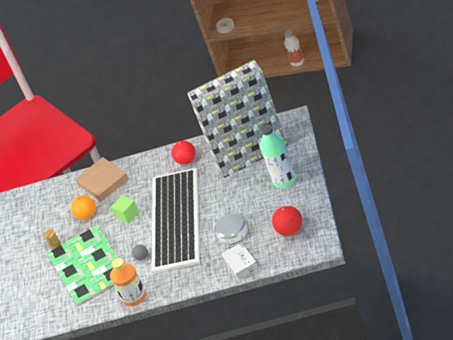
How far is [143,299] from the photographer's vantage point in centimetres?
374.3

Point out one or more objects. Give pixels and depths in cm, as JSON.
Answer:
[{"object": "bottle", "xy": [127, 282], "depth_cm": 368.0}, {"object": "ball", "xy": [139, 252], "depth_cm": 382.0}]

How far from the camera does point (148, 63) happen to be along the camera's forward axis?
5797 mm

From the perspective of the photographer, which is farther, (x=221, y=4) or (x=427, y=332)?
(x=221, y=4)

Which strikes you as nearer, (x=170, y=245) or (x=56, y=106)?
(x=170, y=245)

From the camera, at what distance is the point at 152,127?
5.507m

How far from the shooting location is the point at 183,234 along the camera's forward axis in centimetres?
385.1

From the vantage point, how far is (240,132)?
3.909 metres

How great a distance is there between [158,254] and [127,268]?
0.164 metres

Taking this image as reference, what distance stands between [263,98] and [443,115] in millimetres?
1420

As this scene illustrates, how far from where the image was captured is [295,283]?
4748 millimetres

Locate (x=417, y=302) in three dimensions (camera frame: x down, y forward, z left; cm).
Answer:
(42.3, 455.2, -61.3)

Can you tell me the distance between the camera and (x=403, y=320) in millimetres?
3844

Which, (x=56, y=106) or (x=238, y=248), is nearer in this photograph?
(x=238, y=248)

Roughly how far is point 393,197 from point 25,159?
4.158 feet

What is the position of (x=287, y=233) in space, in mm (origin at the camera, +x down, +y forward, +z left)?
(166, 3726, -160)

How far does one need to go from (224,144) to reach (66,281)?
571 mm

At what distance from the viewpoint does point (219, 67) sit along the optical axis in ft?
18.154
